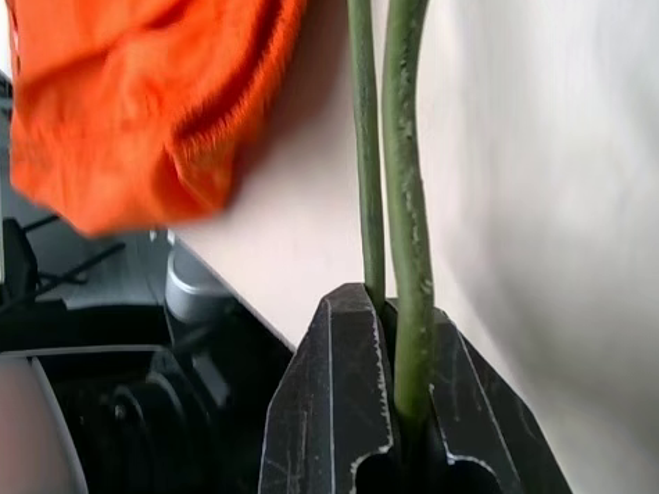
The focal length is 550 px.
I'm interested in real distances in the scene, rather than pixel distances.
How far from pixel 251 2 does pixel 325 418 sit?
0.12 m

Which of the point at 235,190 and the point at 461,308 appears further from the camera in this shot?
the point at 235,190

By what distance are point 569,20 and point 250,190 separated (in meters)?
0.11

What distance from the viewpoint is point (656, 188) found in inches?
3.61

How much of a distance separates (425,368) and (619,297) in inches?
2.13

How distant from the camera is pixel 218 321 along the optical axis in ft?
1.43

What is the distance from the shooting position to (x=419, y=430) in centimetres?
6.3

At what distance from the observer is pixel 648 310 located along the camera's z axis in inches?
3.71

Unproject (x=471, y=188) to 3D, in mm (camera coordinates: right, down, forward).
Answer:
(31, -13, 119)

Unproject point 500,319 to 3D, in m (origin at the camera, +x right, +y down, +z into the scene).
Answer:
(0.036, 0.016, 0.116)

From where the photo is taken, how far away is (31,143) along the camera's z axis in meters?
0.30

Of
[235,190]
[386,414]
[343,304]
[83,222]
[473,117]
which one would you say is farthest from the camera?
[83,222]

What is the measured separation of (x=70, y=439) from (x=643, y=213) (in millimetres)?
295

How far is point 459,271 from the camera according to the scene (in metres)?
0.12

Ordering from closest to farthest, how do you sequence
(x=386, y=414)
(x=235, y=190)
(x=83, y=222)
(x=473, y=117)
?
(x=386, y=414) → (x=473, y=117) → (x=235, y=190) → (x=83, y=222)

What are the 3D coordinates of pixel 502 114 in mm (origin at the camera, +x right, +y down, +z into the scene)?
(35, -27, 112)

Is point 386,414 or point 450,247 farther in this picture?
point 450,247

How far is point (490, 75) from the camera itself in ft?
0.37

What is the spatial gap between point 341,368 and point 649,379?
0.06 meters

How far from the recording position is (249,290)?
0.606ft

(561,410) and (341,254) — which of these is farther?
(341,254)

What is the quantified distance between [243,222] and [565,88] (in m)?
0.11

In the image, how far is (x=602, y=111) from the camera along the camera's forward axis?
9.8cm
